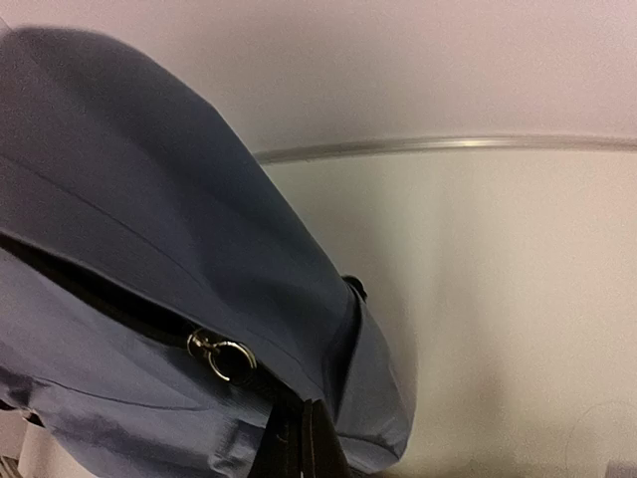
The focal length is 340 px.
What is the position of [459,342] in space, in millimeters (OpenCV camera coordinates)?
(148, 102, 311)

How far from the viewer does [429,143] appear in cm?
47.0

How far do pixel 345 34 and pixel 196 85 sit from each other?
0.861ft

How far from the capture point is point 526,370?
268 millimetres

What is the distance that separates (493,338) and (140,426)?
1.018 ft

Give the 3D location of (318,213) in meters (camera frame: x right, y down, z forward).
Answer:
(0.011, -0.036, 0.471)

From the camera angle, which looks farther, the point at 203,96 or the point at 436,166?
the point at 203,96

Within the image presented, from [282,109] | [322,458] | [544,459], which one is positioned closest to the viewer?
[322,458]

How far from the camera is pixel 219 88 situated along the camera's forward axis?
501 millimetres

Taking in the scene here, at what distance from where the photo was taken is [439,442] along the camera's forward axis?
26.4 cm

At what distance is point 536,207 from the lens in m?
0.353

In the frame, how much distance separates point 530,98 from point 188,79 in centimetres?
51.5

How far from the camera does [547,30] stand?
285 mm

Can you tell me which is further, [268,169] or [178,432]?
[268,169]

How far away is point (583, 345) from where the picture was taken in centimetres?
25.4

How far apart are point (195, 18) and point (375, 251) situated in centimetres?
40.4

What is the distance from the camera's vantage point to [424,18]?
0.331 metres

